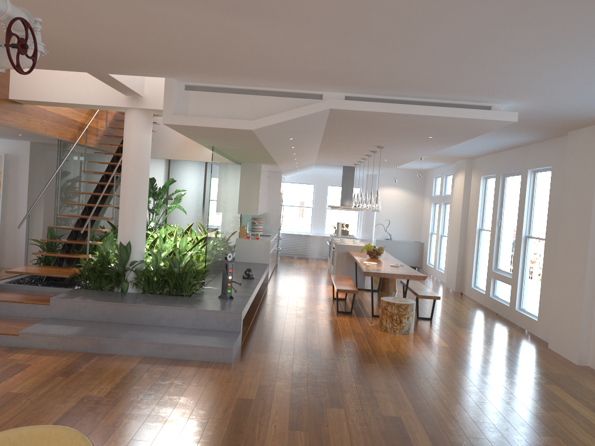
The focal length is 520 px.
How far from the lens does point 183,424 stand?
141 inches

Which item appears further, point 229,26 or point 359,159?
point 359,159

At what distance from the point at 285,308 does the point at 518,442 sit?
438 cm

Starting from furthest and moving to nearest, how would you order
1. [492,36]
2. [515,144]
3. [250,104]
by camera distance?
[515,144] → [250,104] → [492,36]

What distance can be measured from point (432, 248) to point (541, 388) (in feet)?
28.3

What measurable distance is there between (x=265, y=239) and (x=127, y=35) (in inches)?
265

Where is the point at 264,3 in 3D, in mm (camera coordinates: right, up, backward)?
(-188, 1235, -2894)

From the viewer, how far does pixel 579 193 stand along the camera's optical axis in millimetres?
6019

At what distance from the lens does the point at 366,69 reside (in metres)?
4.16

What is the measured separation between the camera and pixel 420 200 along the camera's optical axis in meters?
14.3

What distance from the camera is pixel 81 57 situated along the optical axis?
14.5 feet

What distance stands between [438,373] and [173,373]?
2569 mm

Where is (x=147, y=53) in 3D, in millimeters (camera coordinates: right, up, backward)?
(-1207, 1361, -4141)

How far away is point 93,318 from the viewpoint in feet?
18.3

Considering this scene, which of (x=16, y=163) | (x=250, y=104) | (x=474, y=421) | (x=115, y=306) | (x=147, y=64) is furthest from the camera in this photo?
(x=16, y=163)

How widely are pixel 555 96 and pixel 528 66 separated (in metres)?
1.04

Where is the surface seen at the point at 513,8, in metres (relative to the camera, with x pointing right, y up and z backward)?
(1.14, 1.13, -2.71)

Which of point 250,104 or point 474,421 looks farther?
point 250,104

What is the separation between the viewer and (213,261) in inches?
298

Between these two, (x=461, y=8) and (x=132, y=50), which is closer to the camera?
(x=461, y=8)

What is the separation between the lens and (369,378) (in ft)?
15.8

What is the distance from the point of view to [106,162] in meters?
8.27

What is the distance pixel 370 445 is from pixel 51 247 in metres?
5.44
